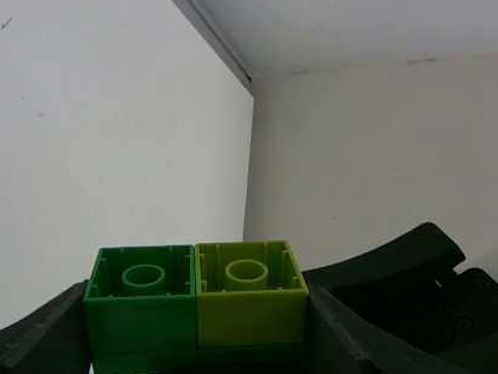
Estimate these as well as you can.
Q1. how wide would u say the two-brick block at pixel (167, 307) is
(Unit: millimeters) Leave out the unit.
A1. 37

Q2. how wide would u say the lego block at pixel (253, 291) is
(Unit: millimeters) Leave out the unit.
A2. 31

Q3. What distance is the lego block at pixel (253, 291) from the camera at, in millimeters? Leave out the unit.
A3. 132

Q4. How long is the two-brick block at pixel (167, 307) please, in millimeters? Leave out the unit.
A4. 62

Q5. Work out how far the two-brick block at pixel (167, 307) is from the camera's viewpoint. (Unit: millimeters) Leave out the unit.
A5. 130

